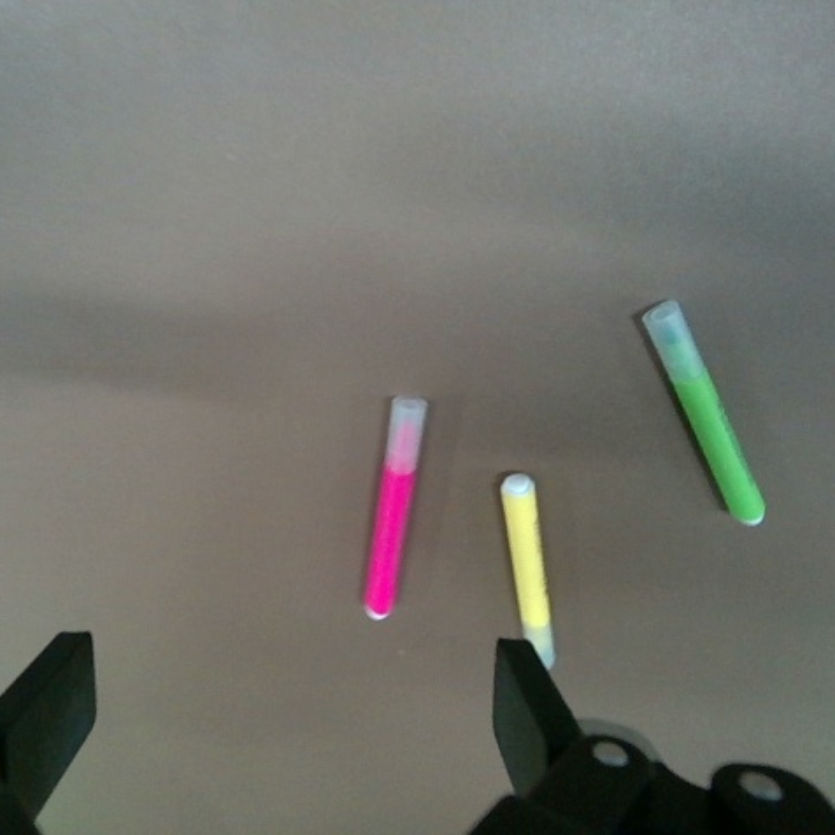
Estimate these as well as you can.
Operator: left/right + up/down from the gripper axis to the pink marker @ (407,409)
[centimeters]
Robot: Right by 4.3 cm; up by 5.4 cm.
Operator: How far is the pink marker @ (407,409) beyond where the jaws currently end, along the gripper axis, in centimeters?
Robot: 15.8 cm.
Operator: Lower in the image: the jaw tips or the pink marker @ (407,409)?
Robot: The jaw tips.
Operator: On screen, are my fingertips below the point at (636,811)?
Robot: No.
